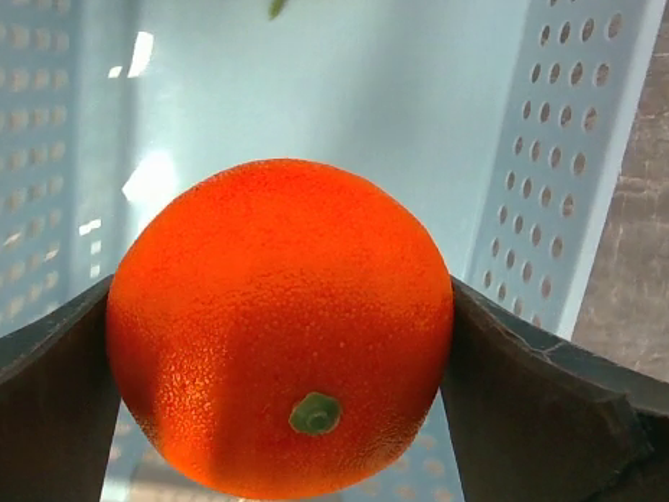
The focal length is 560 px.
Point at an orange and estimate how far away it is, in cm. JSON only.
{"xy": [276, 289], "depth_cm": 10.1}
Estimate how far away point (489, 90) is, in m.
0.249
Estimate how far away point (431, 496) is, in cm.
21.9
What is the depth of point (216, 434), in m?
0.104
